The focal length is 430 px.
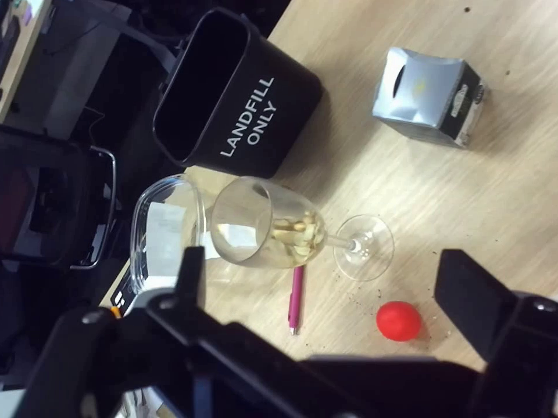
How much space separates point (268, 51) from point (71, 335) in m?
0.454

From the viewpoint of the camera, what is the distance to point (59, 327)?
10.0 cm

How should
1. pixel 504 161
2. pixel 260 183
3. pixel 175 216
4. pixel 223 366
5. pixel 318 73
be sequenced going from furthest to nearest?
pixel 175 216, pixel 318 73, pixel 504 161, pixel 260 183, pixel 223 366

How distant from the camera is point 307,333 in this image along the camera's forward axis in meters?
0.567

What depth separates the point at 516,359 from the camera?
3.59 inches

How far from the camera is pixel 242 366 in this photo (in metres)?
0.084

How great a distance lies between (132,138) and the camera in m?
2.996

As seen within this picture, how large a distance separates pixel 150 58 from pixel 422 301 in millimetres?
2982

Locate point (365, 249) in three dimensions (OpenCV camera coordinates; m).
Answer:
(0.105, 0.050, 0.533)

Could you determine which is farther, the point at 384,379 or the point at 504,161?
the point at 504,161

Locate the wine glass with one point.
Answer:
[289,211]

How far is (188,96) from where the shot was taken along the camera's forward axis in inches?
23.90

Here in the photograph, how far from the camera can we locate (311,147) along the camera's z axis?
61.7cm

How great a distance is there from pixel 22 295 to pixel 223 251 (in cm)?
312.4

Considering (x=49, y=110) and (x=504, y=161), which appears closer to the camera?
(x=504, y=161)

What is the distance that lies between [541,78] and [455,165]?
11.0 centimetres

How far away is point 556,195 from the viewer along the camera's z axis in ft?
1.358

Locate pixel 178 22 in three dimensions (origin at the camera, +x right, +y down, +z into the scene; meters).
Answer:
(-0.330, -0.612, 1.381)
